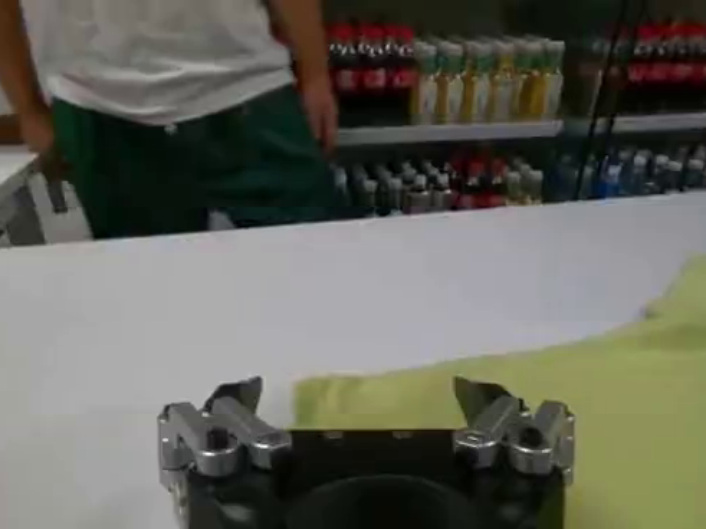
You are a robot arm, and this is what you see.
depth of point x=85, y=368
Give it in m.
roughly 0.302 metres
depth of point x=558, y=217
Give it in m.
roughly 0.545 metres
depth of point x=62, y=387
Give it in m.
roughly 0.286 metres
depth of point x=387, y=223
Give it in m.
roughly 0.522 metres
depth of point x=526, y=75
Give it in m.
roughly 1.282 metres
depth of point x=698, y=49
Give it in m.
roughly 1.375 metres
